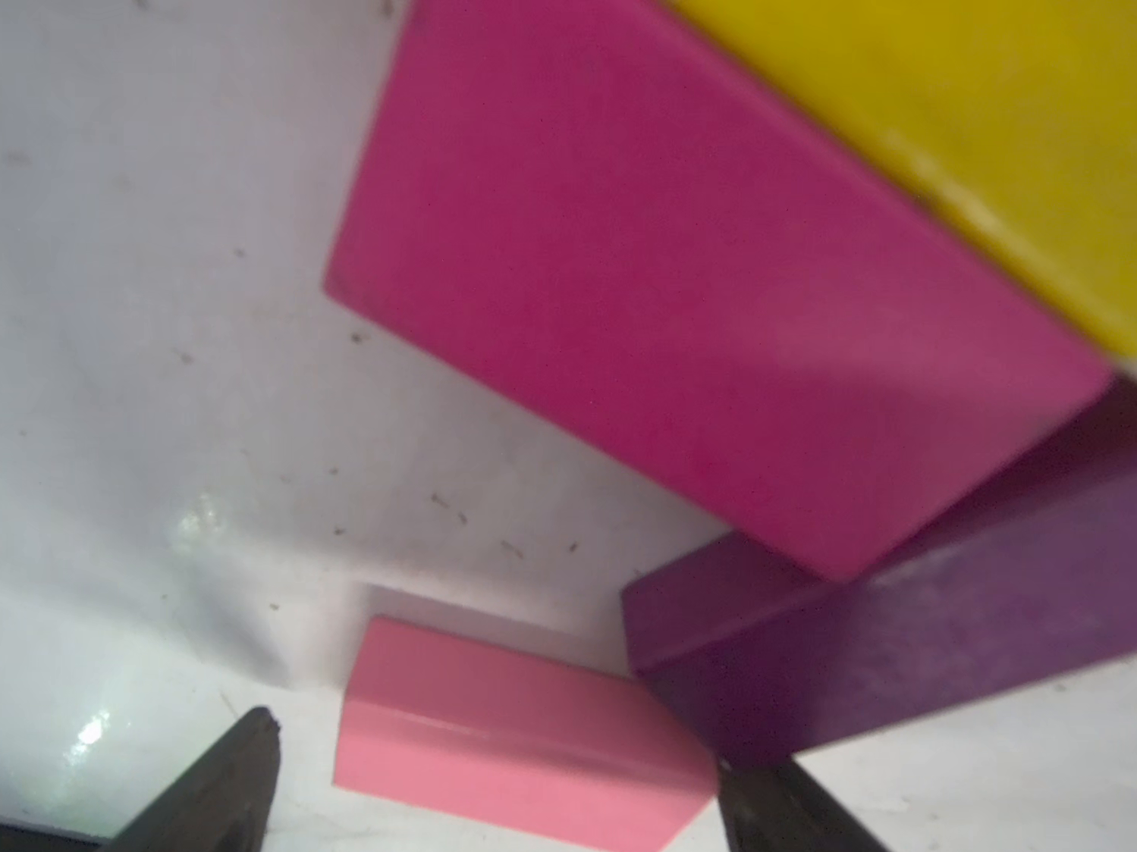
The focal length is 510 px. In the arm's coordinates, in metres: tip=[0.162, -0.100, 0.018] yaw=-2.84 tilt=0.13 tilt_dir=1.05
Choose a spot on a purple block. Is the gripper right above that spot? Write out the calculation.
Purple block: at (965, 630)
Spot straight below the gripper: (500, 737)
Offset right in the image ≈ 0.053 m
Offset up in the image ≈ 0.049 m
Image right, in the arm's axes = (cos(yaw), sin(yaw)) = (cos(-2.84), sin(-2.84)) = (-0.955, -0.297)
Image up, in the arm's axes = (-sin(yaw), cos(yaw)) = (0.297, -0.955)
Move = offset right * image right + offset up * image up = 0.053 * (-0.955, -0.297) + 0.049 * (0.297, -0.955) = (-0.036, -0.063) m
Target = tip + move = (0.162, -0.100) + (-0.036, -0.063) = (0.126, -0.163) m
Length of the move = sqrt((-0.036)^2 + (-0.063)^2) = 0.073 m
Lined up (within 0.02 m)? 0.073 >= 0.02, so no
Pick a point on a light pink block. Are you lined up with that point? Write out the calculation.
Light pink block: at (516, 733)
Spot straight below the gripper: (500, 737)
Offset right in the image ≈ 0.003 m
Offset up in the image ≈ 0.018 m
Image right, in the arm's axes = (cos(yaw), sin(yaw)) = (cos(-2.84), sin(-2.84)) = (-0.955, -0.297)
Image up, in the arm's axes = (-sin(yaw), cos(yaw)) = (0.297, -0.955)
Move = offset right * image right + offset up * image up = 0.003 * (-0.955, -0.297) + 0.018 * (0.297, -0.955) = (0.002, -0.018) m
Target = tip + move = (0.162, -0.100) + (0.002, -0.018) = (0.164, -0.118) m
Length of the move = sqrt(0.002^2 + (-0.018)^2) = 0.018 m
Lined up (within 0.02 m)? 0.018 < 0.02, so yes
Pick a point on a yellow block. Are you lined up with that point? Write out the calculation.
Yellow block: at (1006, 135)
Spot straight below the gripper: (500, 737)
Offset right in the image ≈ 0.035 m
Offset up in the image ≈ 0.092 m
Image right, in the arm's axes = (cos(yaw), sin(yaw)) = (cos(-2.84), sin(-2.84)) = (-0.955, -0.297)
Image up, in the arm's axes = (-sin(yaw), cos(yaw)) = (0.297, -0.955)
Move = offset right * image right + offset up * image up = 0.035 * (-0.955, -0.297) + 0.092 * (0.297, -0.955) = (-0.006, -0.098) m
Target = tip + move = (0.162, -0.100) + (-0.006, -0.098) = (0.156, -0.198) m
Length of the move = sqrt((-0.006)^2 + (-0.098)^2) = 0.098 m
Lined up (within 0.02 m)? 0.098 >= 0.02, so no
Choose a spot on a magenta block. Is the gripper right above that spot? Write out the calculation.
Magenta block: at (689, 300)
Spot straight below the gripper: (500, 737)
Offset right in the image ≈ 0.016 m
Offset up in the image ≈ 0.082 m
Image right, in the arm's axes = (cos(yaw), sin(yaw)) = (cos(-2.84), sin(-2.84)) = (-0.955, -0.297)
Image up, in the arm's axes = (-sin(yaw), cos(yaw)) = (0.297, -0.955)
Move = offset right * image right + offset up * image up = 0.016 * (-0.955, -0.297) + 0.082 * (0.297, -0.955) = (0.009, -0.083) m
Target = tip + move = (0.162, -0.100) + (0.009, -0.083) = (0.171, -0.183) m
Length of the move = sqrt(0.009^2 + (-0.083)^2) = 0.083 m
Lined up (within 0.02 m)? 0.083 >= 0.02, so no
